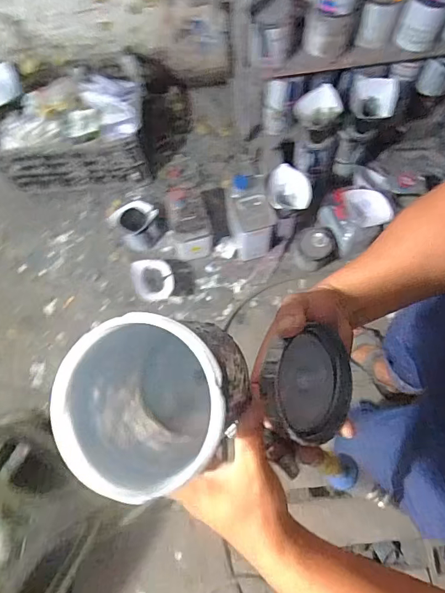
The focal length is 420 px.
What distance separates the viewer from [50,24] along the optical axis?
125.2 centimetres

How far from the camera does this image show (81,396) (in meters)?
0.258

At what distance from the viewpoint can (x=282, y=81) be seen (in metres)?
1.130

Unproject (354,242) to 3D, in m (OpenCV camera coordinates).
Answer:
(0.415, -0.174, 1.293)

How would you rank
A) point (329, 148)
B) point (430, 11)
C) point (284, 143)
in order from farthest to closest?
point (284, 143) > point (329, 148) > point (430, 11)

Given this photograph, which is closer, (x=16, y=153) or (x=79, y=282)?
(x=16, y=153)

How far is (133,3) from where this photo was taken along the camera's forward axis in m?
1.199

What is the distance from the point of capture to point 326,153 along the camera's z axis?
1237mm

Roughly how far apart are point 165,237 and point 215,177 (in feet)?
0.954

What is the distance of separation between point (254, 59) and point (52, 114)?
0.690 meters

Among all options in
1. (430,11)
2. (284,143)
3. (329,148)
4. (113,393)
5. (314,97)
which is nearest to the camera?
(113,393)

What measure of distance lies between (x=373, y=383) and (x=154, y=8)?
132.8 cm

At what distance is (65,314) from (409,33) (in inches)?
50.59

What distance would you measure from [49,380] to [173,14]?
1191mm

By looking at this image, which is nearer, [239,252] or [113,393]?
[113,393]

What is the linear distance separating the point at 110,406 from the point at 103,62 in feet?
4.697

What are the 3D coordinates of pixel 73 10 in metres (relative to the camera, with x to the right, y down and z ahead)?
(-0.446, -0.856, 1.194)

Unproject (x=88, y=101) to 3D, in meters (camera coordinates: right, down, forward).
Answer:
(-0.430, -0.628, 1.309)

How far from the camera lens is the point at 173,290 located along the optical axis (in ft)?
4.369

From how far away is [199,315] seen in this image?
1.393m

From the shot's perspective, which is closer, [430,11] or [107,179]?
[430,11]

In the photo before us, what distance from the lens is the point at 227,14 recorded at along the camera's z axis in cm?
116.7

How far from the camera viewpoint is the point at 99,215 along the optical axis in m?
1.527
